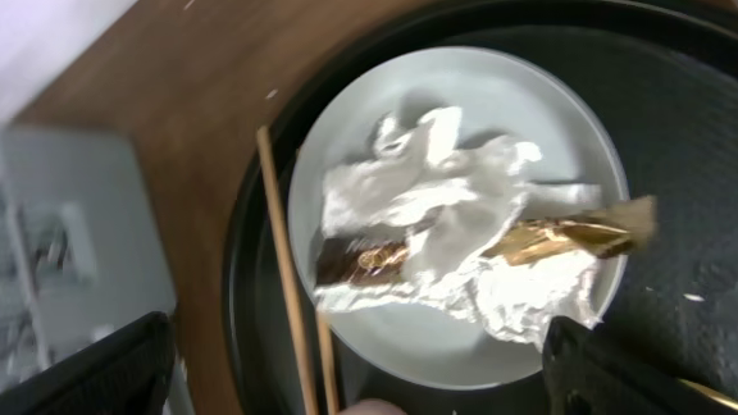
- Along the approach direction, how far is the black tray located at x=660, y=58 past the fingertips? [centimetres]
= 13.6
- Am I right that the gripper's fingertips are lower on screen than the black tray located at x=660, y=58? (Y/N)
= Y
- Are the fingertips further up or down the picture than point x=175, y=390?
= up
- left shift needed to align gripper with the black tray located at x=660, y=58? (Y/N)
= N
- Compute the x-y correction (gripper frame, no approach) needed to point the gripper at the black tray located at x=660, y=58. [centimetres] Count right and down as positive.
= [14.7, -4.4]
